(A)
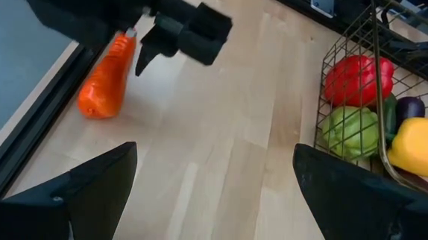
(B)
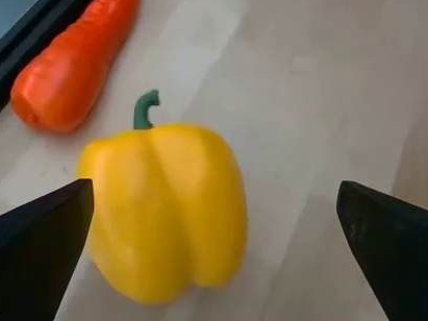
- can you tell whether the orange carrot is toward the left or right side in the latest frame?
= left
